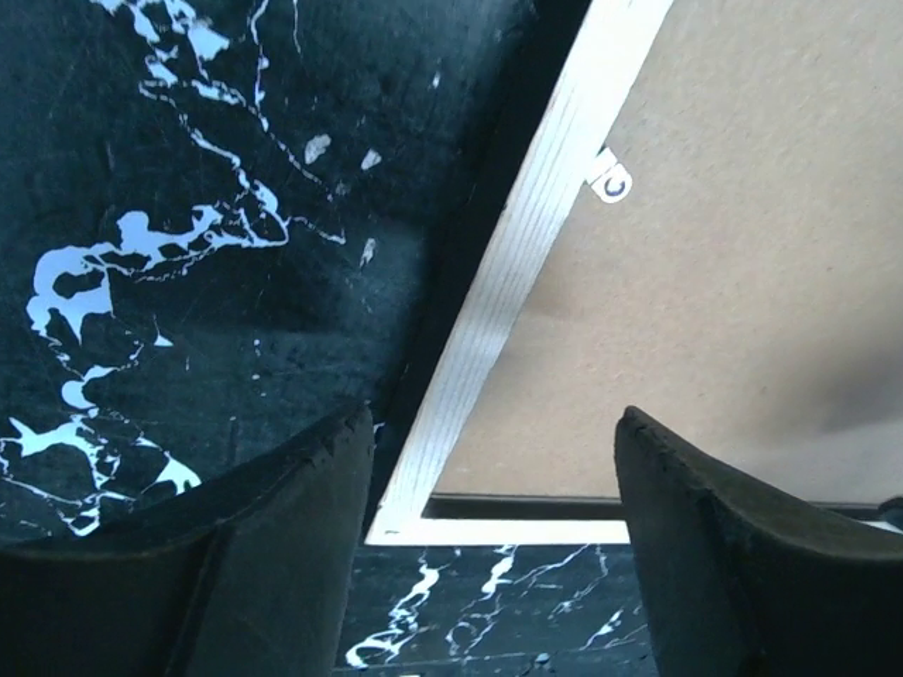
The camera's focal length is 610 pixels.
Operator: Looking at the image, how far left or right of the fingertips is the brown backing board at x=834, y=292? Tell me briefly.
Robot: Roughly 0.11 m to the right.
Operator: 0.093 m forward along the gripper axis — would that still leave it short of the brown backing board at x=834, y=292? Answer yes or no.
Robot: no
